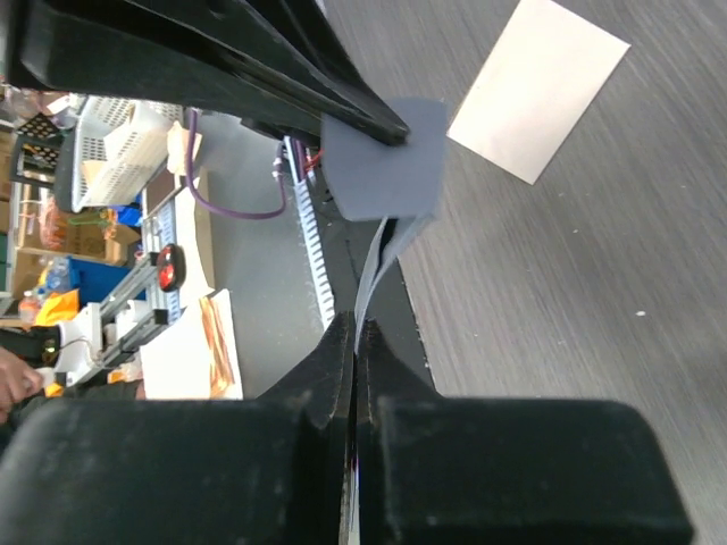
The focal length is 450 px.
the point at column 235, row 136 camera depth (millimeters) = 728
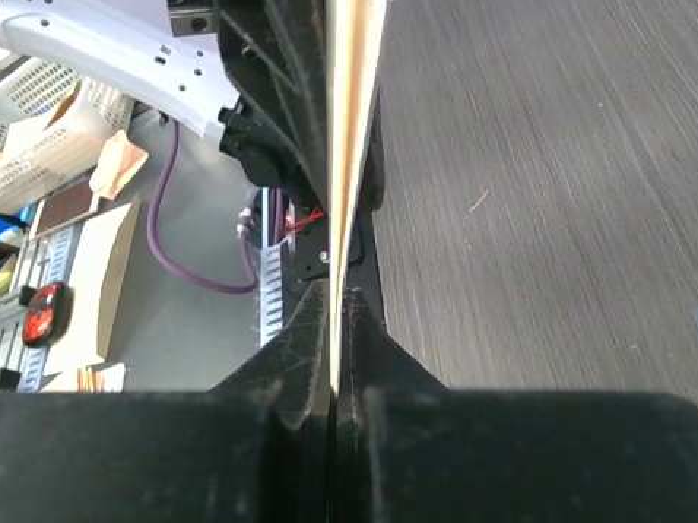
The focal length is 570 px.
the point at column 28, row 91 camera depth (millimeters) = 989
